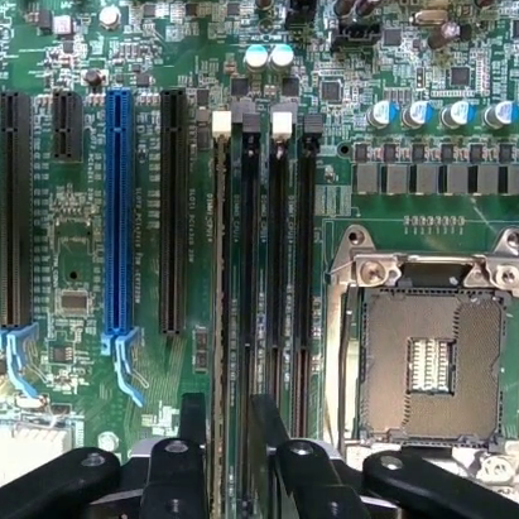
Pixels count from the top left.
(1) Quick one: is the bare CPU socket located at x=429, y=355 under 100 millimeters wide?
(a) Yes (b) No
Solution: a
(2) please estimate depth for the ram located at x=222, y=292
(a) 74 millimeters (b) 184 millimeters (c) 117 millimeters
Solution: b
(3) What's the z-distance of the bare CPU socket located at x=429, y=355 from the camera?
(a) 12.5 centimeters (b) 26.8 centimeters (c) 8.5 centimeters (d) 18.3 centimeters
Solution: d
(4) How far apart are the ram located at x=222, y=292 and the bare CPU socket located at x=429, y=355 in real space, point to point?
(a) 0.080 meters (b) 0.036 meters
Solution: a
